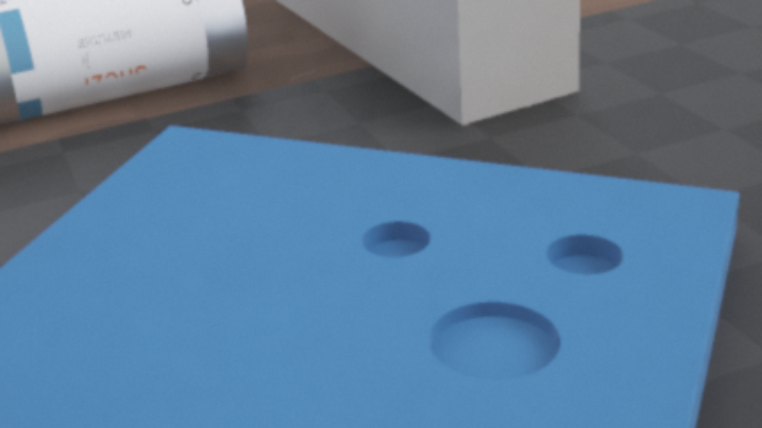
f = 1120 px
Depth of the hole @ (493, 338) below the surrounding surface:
0.4 centimetres
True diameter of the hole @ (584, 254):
1.8 centimetres
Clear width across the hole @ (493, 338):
2.7 centimetres
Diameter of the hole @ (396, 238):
1.7 centimetres
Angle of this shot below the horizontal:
30 degrees
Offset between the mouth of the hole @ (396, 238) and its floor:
0.6 centimetres
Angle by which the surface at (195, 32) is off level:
83 degrees
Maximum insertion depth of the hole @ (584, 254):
0.6 centimetres
